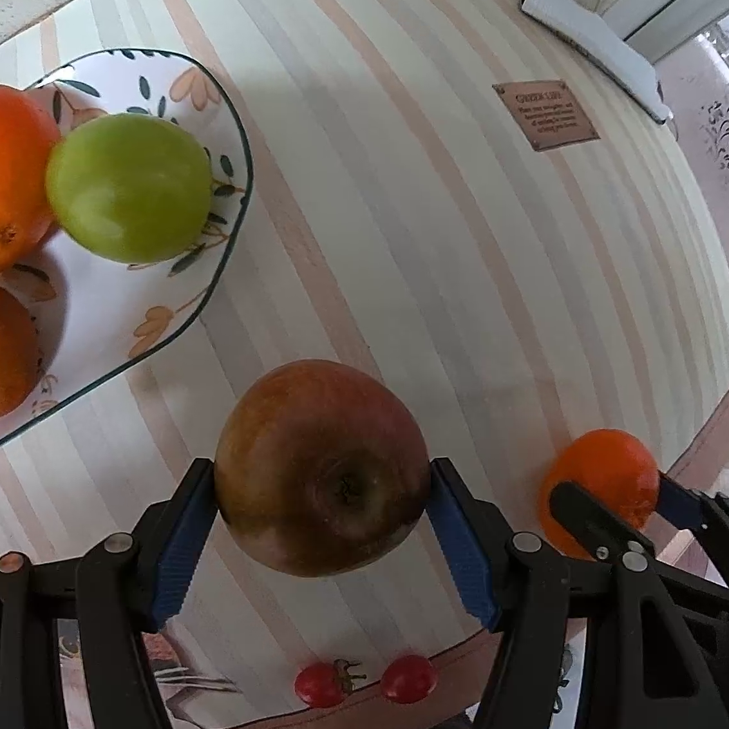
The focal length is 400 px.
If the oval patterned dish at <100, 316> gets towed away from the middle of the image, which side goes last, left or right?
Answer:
Right.
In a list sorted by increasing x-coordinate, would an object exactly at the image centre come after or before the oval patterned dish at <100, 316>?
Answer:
After.
